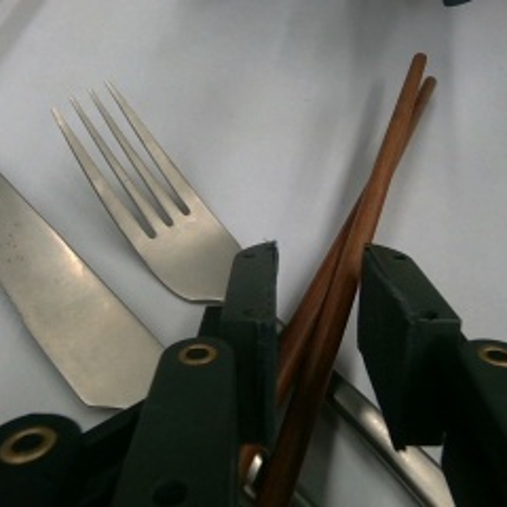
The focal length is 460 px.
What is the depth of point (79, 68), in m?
0.158
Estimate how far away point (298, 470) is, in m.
0.086
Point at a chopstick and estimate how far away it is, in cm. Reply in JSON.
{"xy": [313, 330], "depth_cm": 9.7}
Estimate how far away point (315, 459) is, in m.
0.102
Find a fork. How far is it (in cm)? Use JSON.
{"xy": [186, 248], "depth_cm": 12.4}
